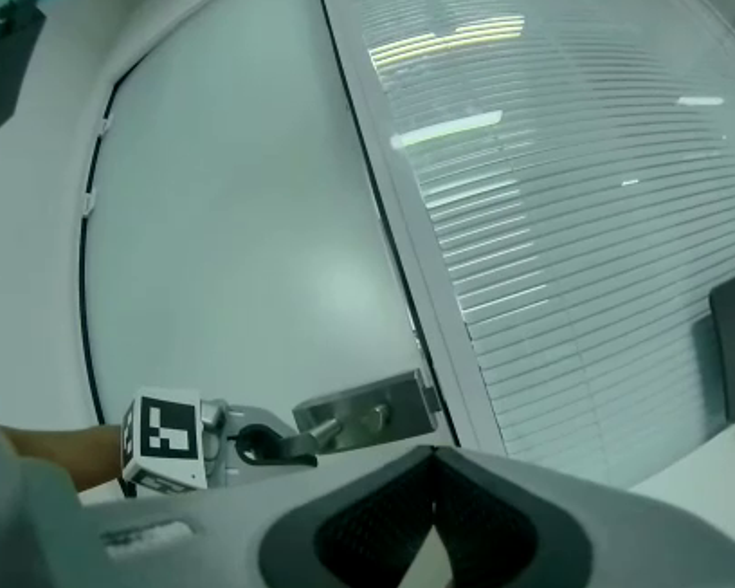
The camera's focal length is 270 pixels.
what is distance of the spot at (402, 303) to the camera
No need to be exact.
15 inches

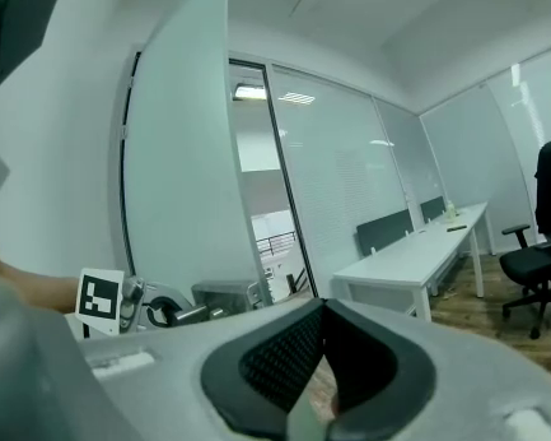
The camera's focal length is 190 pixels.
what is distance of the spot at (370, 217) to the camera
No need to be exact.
54 inches

